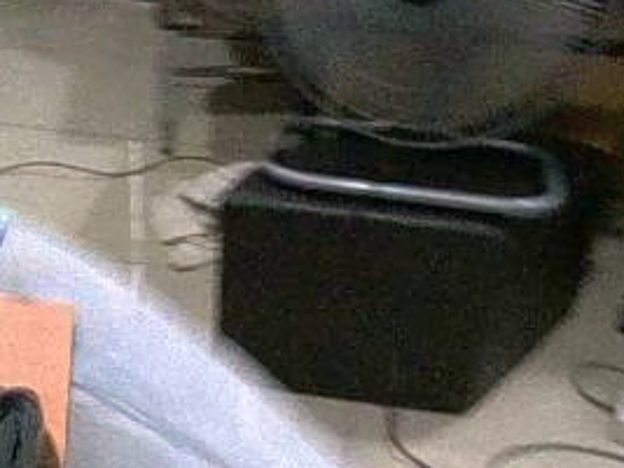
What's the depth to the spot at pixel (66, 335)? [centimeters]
13.1 centimeters
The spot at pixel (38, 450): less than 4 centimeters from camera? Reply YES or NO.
NO
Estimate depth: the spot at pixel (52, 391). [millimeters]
126 millimeters
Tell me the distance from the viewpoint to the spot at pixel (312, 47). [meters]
1.149 meters
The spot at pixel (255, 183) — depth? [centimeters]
114.9 centimeters
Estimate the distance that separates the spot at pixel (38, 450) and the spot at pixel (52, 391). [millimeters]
26 millimeters
